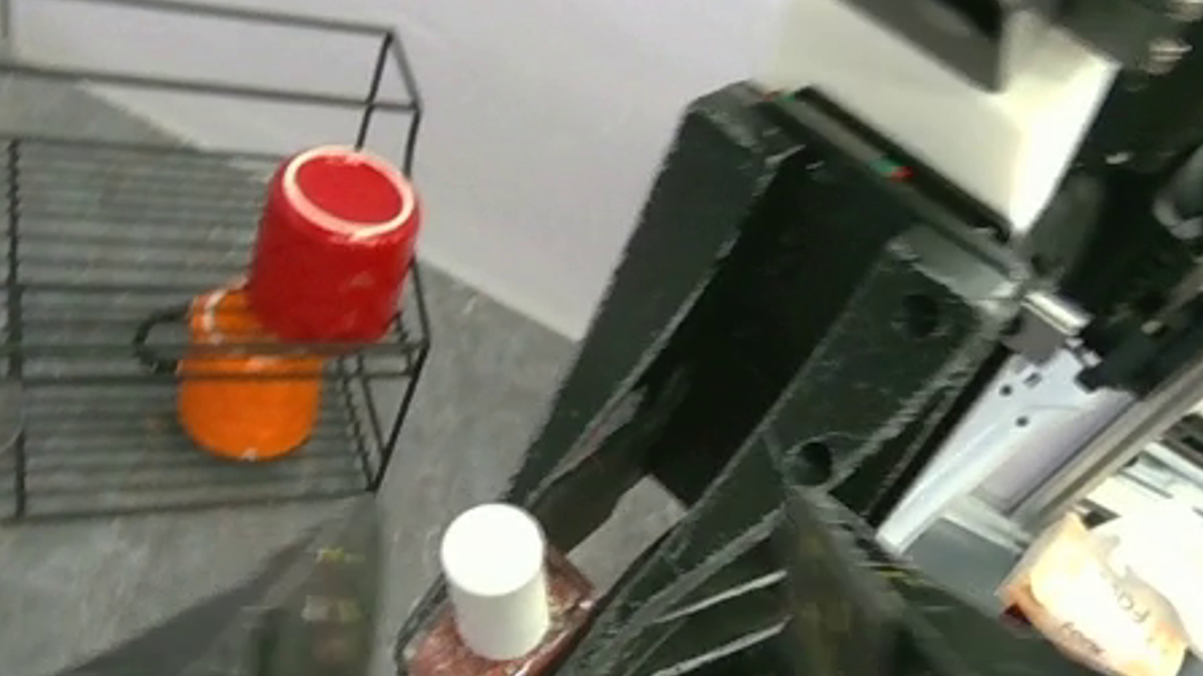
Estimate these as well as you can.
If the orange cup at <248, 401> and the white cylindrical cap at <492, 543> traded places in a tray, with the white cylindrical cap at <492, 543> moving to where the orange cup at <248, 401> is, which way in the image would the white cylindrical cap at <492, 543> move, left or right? left
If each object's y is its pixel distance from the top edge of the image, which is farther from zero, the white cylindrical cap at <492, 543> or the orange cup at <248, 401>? the white cylindrical cap
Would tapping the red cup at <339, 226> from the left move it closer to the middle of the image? yes
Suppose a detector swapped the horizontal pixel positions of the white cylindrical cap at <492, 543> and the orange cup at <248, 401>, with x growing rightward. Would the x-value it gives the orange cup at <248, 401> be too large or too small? too large
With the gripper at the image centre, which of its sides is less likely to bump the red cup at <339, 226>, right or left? right
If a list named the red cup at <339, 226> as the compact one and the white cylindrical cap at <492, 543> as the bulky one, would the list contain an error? yes
